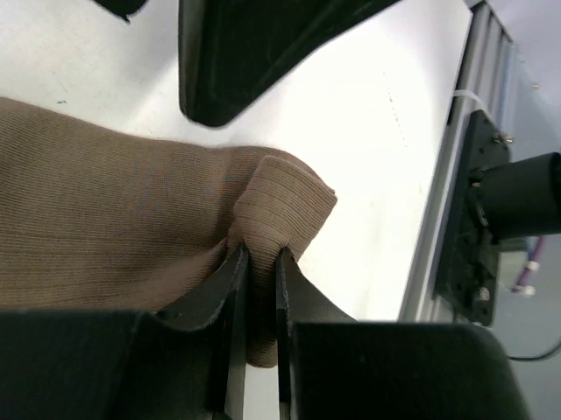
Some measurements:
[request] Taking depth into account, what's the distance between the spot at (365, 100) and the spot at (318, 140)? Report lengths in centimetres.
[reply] About 6 cm
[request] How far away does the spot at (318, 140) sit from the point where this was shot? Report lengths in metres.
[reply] About 0.21 m
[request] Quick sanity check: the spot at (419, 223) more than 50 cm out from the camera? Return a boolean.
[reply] False
